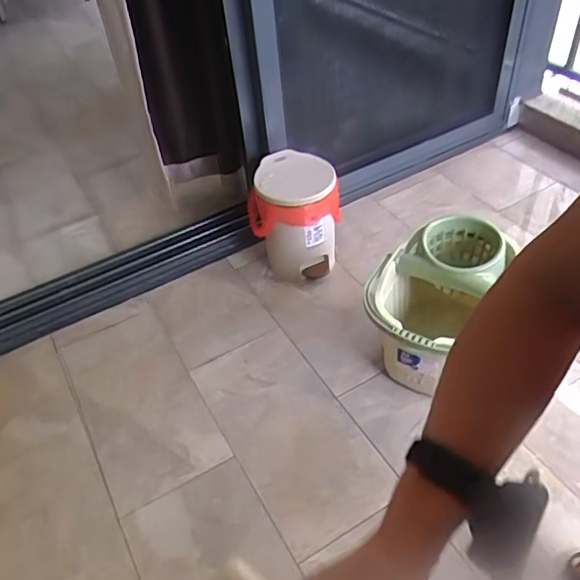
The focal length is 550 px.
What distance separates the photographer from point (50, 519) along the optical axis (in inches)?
53.57

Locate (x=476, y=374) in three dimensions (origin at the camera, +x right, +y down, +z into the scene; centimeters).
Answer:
(13.4, 6.1, 39.9)

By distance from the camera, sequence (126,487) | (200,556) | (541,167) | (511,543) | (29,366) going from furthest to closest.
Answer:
1. (541,167)
2. (29,366)
3. (126,487)
4. (200,556)
5. (511,543)

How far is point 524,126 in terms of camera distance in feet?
7.841

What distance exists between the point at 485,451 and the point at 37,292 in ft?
5.792

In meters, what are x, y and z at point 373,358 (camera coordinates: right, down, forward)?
(0.244, 0.202, 1.617)

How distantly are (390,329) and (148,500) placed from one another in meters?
0.739

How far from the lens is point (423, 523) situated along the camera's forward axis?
374 mm

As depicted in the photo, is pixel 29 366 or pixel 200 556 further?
pixel 29 366

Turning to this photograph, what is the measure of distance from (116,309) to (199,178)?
0.612 meters

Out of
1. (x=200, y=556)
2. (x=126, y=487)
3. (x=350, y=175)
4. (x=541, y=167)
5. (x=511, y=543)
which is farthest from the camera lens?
(x=541, y=167)

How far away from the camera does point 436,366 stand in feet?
4.460

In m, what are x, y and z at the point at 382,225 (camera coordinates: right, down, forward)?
(0.336, -0.232, 2.000)

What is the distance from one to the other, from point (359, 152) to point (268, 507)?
1.254 m

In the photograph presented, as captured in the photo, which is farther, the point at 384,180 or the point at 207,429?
the point at 384,180

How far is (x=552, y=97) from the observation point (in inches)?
90.21

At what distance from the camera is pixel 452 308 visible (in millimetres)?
1701

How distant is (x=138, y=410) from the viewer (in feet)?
5.138

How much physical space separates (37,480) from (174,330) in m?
0.570

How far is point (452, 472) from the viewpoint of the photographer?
0.388 meters

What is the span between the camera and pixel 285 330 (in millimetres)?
1752

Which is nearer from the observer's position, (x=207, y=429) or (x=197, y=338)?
(x=207, y=429)

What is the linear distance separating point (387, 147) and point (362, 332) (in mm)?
782
